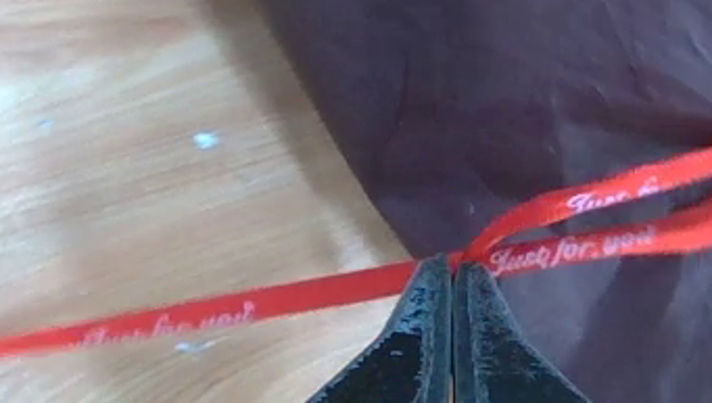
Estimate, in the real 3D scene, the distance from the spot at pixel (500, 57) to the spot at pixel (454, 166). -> 2.2 cm
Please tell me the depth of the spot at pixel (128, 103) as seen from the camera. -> 17.3 cm
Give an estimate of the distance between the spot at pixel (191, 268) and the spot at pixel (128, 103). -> 3.3 cm
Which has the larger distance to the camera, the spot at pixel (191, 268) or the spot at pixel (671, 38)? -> the spot at pixel (191, 268)
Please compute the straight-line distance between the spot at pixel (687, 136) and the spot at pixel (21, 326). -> 12.5 cm
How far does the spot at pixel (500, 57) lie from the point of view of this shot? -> 15.9 cm
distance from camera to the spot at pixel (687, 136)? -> 15.9 cm
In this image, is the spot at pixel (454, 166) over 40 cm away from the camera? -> no
